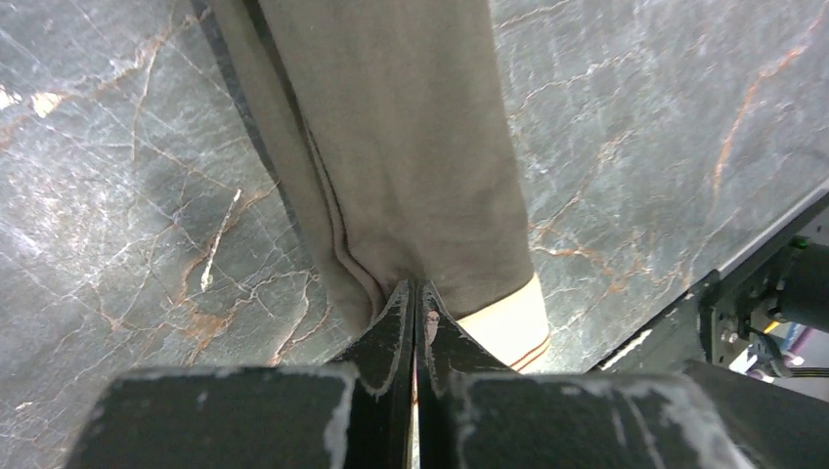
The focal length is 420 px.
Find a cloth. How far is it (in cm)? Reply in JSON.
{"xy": [367, 73], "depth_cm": 13.2}
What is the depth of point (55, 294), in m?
0.114
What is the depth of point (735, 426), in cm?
14.2
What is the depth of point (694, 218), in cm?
26.3
